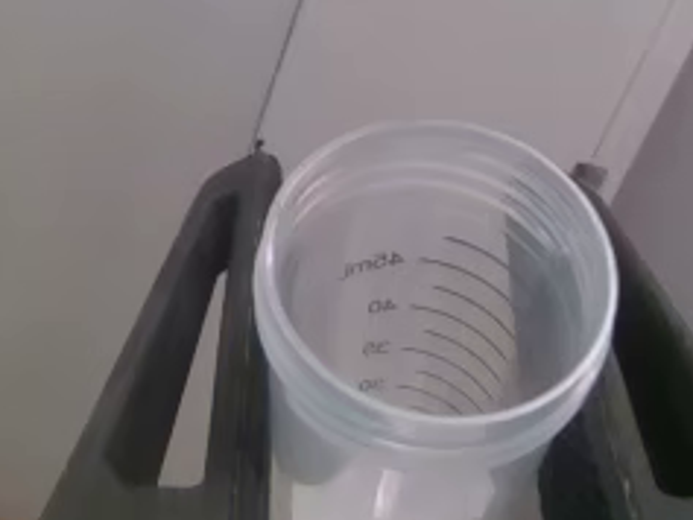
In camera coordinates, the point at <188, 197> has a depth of 109.7cm.
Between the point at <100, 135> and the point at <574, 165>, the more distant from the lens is the point at <100, 135>.
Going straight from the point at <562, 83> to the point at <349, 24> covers 26.7cm.
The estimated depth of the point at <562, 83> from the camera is 75.7cm.
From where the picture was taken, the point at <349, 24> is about 94.2cm away.
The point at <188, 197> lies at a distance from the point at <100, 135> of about 12.4cm.
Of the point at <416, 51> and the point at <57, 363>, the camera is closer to the point at <416, 51>.
